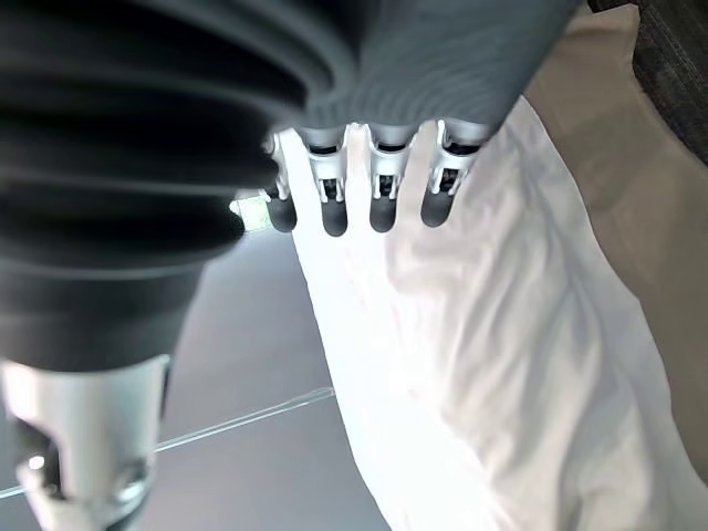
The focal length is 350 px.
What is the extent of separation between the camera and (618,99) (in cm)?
38.6

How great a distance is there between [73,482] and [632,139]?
1.715ft

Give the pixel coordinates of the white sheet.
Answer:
[498,354]

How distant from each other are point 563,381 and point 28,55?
374 mm

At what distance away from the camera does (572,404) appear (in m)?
0.304

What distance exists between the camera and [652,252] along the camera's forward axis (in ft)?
1.156

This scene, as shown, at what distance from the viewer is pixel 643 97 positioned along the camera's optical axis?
0.390 meters

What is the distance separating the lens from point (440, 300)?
355 mm

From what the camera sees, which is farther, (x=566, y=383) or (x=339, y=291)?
(x=339, y=291)

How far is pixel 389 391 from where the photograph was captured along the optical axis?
510mm

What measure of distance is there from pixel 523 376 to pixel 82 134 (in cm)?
35.2

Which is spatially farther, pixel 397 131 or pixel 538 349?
pixel 538 349

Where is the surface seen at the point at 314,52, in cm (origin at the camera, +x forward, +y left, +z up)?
(6.1, 0.4, 4.0)

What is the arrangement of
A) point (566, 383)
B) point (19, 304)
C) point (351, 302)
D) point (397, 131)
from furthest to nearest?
point (351, 302) → point (566, 383) → point (397, 131) → point (19, 304)

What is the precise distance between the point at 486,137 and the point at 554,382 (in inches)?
10.80

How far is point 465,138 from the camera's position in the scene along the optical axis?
0.117 meters

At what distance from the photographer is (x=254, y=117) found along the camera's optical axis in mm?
66

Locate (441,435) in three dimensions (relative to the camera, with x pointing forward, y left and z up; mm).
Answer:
(370, -111, -162)
